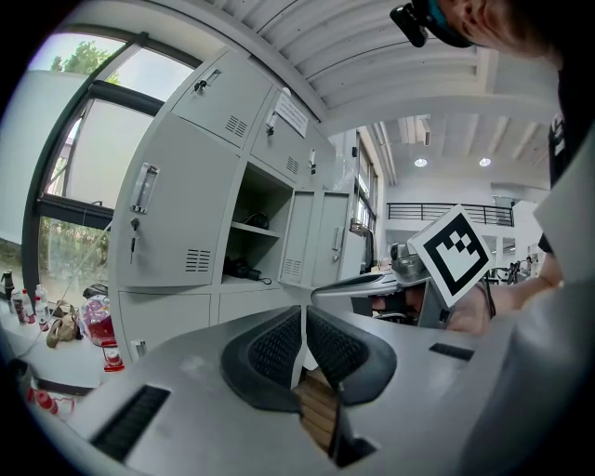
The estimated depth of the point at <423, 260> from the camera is 4 in.
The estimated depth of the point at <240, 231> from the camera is 33 in.
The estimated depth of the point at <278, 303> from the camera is 23 in.
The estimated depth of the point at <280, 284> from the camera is 23 in.
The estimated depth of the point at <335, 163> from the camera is 35 in.
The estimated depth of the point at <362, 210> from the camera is 150 in.
